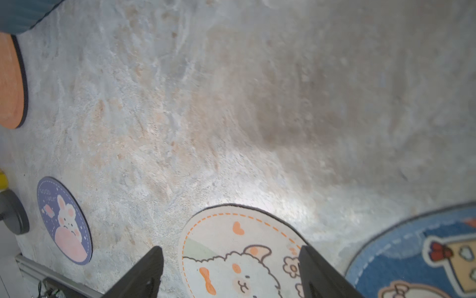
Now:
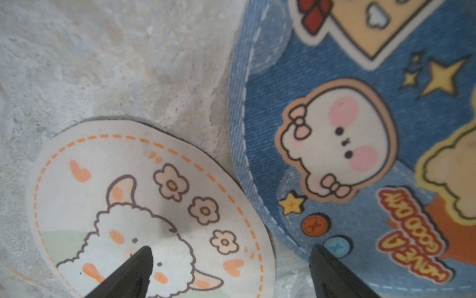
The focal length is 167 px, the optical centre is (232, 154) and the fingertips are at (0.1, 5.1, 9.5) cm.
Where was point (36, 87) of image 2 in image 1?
[239, 179]
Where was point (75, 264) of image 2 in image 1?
[196, 263]
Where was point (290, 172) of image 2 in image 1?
out of view
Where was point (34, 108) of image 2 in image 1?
[230, 186]
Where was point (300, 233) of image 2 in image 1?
out of view
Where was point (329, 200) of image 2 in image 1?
out of view
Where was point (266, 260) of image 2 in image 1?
out of view
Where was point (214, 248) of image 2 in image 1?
out of view
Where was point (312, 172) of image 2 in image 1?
out of view
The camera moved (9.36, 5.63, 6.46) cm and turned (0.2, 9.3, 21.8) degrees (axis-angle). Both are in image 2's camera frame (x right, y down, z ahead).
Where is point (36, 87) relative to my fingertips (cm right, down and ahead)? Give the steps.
Same point in image 1: (239, 179)
Lens distortion: small
Corrected for the turn = (239, 179) rotated by (-0.2, -9.3, -21.8) degrees = (221, 180)
Shift in x = 221 - 36 = 185 px
Pixels from centre = 221 - 232 = -11 px
Depth = (focal length * move right - pixels from centre * move ahead) / shift = (167 * 9.36 - (-11) * 6.46) / 185 = (1563.12 - (-71.06)) / 185 = 1634.18 / 185 = 8.8 cm
Right of the camera: about -10.4 cm
Down from the camera: about -3.3 cm
Offset = (right, down, depth) - fingertips = (-10.4, -3.3, 8.8) - (0.1, 5.1, 9.5) = (-10.5, -8.4, -0.7) cm
If I closed now, would that point be between the fingertips? no
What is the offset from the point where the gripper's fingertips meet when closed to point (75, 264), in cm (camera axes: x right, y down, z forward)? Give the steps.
Same point in image 1: (196, 263)
Lens distortion: small
Corrected for the turn = (196, 263) rotated by (-0.2, -9.3, -21.8) degrees = (213, 278)
Shift in x = 213 - 75 = 138 px
Pixels from centre = 213 - 232 = -19 px
Depth = (focal length * move right - pixels from centre * move ahead) / shift = (167 * 9.36 - (-19) * 6.46) / 138 = (1563.12 - (-122.74)) / 138 = 1685.86 / 138 = 12.2 cm
Right of the camera: about -11.5 cm
Down from the camera: about 7.5 cm
Offset = (right, down, depth) - fingertips = (-11.5, 7.5, 12.2) - (0.1, 5.1, 9.5) = (-11.6, 2.4, 2.7) cm
If I closed now, would that point be between the fingertips? no
